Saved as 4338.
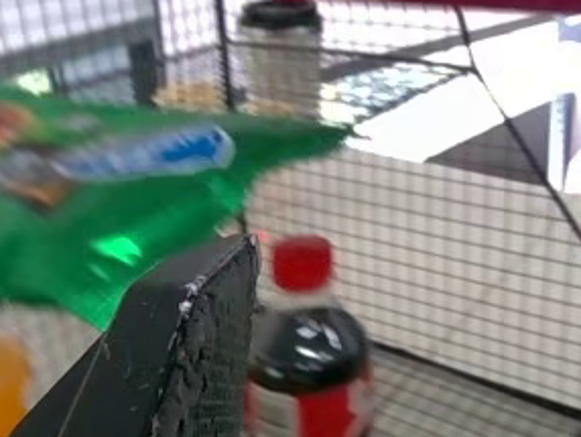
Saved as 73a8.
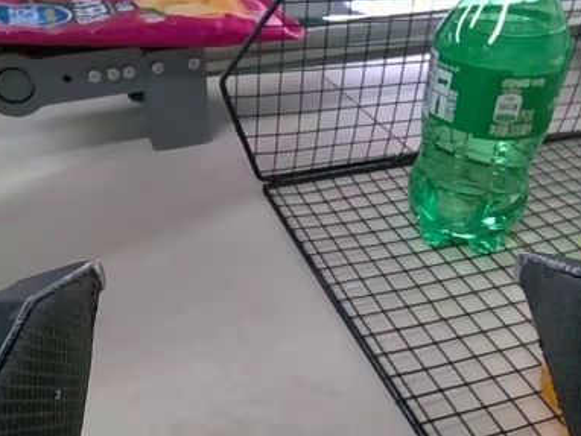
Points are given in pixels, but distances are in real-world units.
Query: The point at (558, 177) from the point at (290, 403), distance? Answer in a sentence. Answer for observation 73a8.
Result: It comes to 26.4 cm.
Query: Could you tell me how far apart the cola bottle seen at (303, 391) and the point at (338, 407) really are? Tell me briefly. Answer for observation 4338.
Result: About 1.9 cm apart.
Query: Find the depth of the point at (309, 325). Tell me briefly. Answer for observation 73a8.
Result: Depth: 27.7 cm.
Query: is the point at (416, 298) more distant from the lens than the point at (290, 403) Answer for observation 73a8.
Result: yep
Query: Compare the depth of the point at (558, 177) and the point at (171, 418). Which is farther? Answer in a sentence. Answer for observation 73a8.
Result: That's the point at (558, 177).
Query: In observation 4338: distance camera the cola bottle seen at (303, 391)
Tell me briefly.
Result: Depth: 34.7 cm.
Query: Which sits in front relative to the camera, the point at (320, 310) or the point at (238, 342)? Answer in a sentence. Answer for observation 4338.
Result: The point at (238, 342) is nearer the lens.
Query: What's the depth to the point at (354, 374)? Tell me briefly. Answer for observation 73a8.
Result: Estimated at 25.4 cm.
